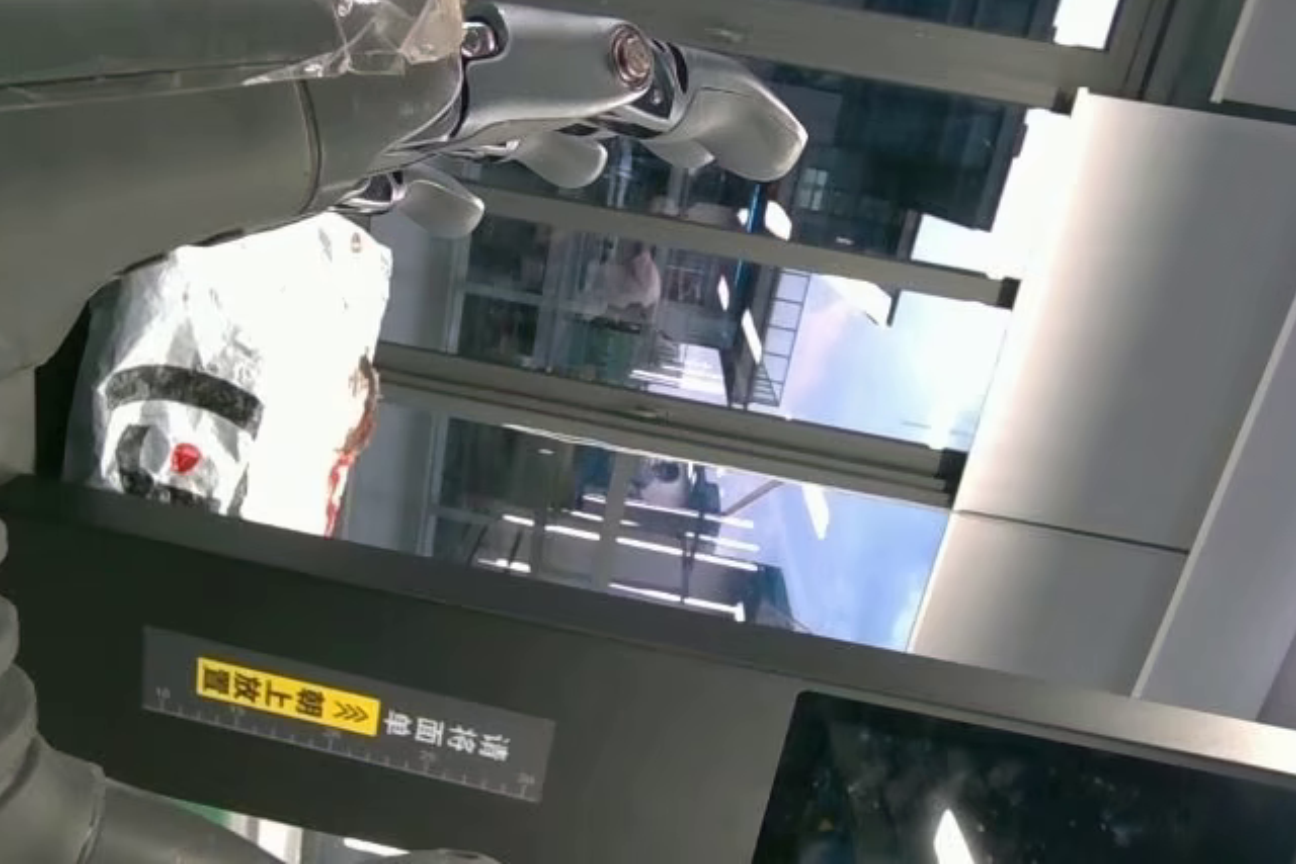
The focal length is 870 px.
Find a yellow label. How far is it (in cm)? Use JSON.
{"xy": [286, 697], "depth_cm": 42.1}
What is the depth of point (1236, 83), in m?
1.912
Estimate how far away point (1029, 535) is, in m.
2.238
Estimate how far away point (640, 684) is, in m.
0.394
